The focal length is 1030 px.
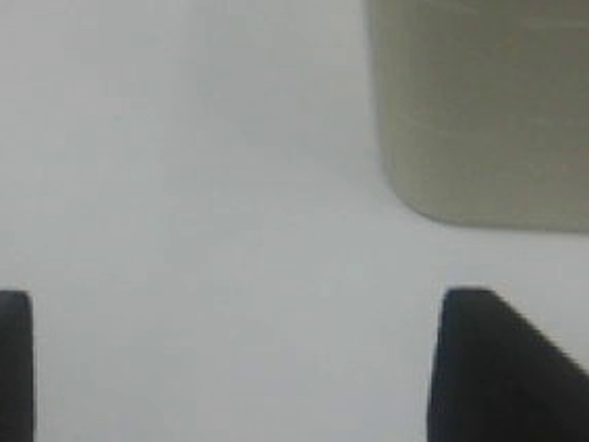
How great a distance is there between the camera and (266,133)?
0.462m

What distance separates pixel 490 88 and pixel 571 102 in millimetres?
27

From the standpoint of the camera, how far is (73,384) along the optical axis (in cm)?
40.3

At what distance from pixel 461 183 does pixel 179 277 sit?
4.70 inches

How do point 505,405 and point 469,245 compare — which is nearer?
point 505,405

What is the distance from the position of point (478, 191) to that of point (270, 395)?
4.31 inches

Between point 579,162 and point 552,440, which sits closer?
point 552,440

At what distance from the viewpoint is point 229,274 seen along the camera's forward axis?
0.425m

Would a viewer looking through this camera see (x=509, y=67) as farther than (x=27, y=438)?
Yes

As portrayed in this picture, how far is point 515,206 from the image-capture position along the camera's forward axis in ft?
1.342

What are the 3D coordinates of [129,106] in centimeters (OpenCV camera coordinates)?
(-7.6, -5.2, 47.3)

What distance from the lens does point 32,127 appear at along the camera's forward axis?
0.470 metres

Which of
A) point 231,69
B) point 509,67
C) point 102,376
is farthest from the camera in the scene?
point 231,69

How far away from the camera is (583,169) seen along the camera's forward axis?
0.380 meters

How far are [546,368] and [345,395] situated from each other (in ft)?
0.981

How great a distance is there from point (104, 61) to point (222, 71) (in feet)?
0.191

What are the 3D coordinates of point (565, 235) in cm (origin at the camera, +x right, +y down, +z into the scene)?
(10.8, 0.5, 42.8)

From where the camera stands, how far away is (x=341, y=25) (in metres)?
0.494

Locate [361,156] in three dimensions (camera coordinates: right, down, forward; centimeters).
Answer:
(2.9, -2.8, 45.3)

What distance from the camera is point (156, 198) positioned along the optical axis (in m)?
0.446

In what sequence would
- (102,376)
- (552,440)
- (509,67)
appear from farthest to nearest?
1. (102,376)
2. (509,67)
3. (552,440)

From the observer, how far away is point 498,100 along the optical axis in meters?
0.348

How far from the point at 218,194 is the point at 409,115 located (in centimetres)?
10.7
